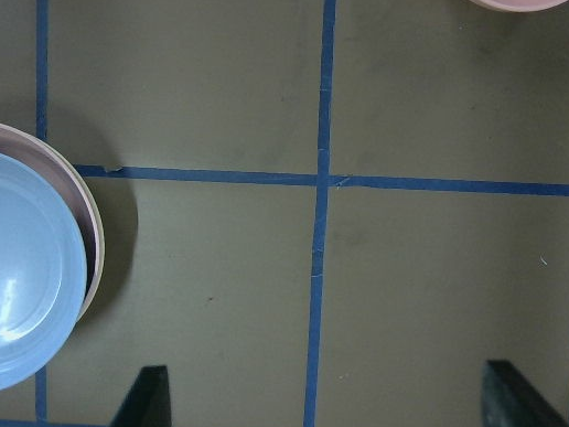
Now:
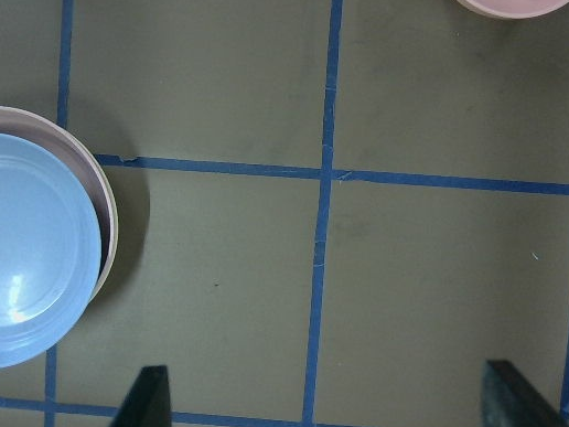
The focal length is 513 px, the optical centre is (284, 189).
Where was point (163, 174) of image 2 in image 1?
[151, 185]
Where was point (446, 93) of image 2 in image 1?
[447, 91]
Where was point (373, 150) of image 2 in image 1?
[371, 154]
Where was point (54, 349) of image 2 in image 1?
[44, 369]
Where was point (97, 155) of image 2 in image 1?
[79, 166]
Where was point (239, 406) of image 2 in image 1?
[238, 423]
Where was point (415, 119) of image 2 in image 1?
[415, 120]
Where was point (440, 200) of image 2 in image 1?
[443, 205]
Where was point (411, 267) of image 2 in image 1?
[414, 276]
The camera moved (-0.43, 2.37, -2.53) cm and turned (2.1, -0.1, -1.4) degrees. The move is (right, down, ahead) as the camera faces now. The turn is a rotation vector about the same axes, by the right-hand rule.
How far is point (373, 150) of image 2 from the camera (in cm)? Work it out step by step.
Match in image 1: (371, 154)
Lens distortion: small
Without the rotation = (371, 154) rotated by (-2.1, 0.1, 1.4) degrees = (372, 175)
Shift in y = 175 − 150 = 25 px
Pixels from centre = 175 − 189 = -14 px
Depth = (focal length × move down − pixels from centre × move ahead) ÷ shift = (513 × 2.37 − (-14) × (-2.53)) ÷ 25 = (1215.81 − 35.42) ÷ 25 = 1180.39 ÷ 25 = 47.2 cm
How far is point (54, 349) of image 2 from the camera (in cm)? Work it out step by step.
Match in image 1: (44, 369)
Lens distortion: small
Without the rotation = (44, 369) rotated by (-2.1, 0.1, 1.4) degrees = (37, 384)
Shift in y = 384 − 349 = 35 px
Pixels from centre = 384 − 189 = 195 px
Depth = (focal length × move down − pixels from centre × move ahead) ÷ shift = (513 × 2.37 − 195 × (-2.53)) ÷ 35 = (1215.81 − (-493.35)) ÷ 35 = 1709.16 ÷ 35 = 48.8 cm
